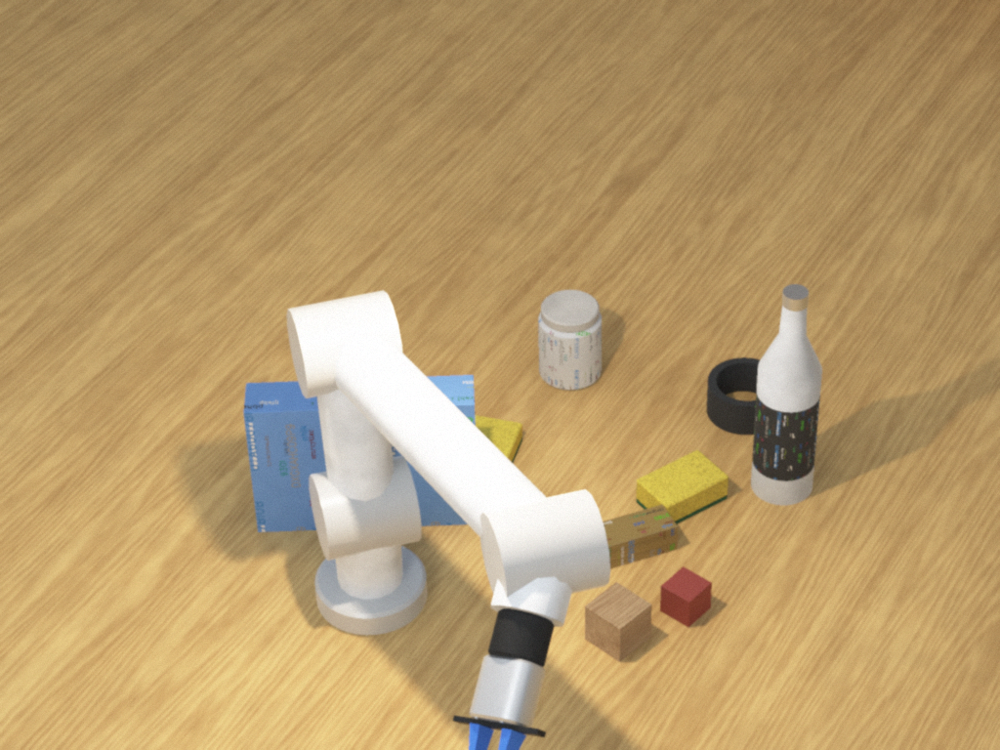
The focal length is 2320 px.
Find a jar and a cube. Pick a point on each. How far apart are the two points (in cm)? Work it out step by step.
Jar: pixel (569, 340), depth ≈ 297.5 cm
Cube: pixel (617, 621), depth ≈ 263.3 cm
Difference across the image ≈ 32.7 cm
Depth difference = 297.5 − 263.3 = 34.2 cm
Distance = √(difference across the image² + depth difference²) = √(32.7² + 34.2²) = 47.3 cm
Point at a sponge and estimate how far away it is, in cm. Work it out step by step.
Position in the image: (684, 486)
Opposite edges: (643, 508), (720, 469)
Apparent size = √((720 − 643)² + (508 − 469)²) = 86 px
Physical size ≈ 10.7 cm
Depth = focal length × physical size ÷ apparent size = 2320 × 10.7 ÷ 86 = 288.7 cm
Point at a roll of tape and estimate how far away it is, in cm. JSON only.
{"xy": [729, 383], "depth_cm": 301.1}
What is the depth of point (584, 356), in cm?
299.8
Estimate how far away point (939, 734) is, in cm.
256.3
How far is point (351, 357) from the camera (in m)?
2.495
